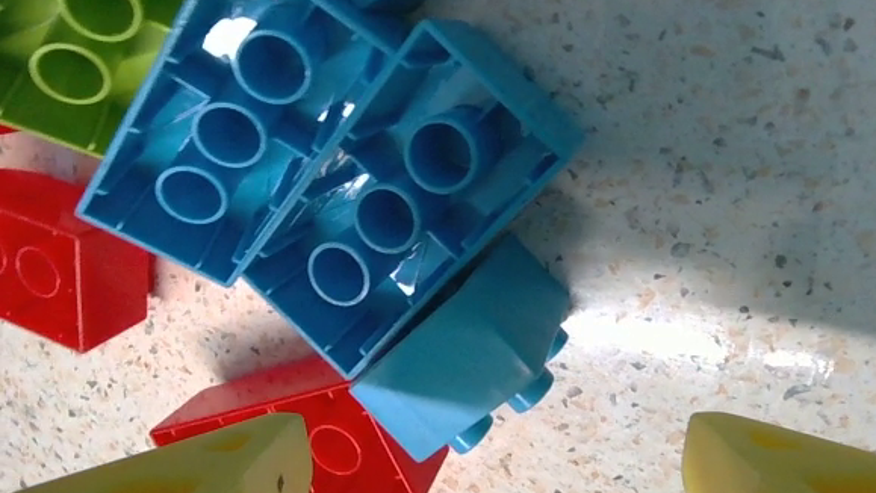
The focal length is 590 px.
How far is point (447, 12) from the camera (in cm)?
11.3
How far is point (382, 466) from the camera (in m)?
0.13
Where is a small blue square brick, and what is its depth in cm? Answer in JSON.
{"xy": [478, 353], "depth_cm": 10.1}
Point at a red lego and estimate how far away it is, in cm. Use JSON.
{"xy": [76, 285], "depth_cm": 13.6}
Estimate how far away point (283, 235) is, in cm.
11.7
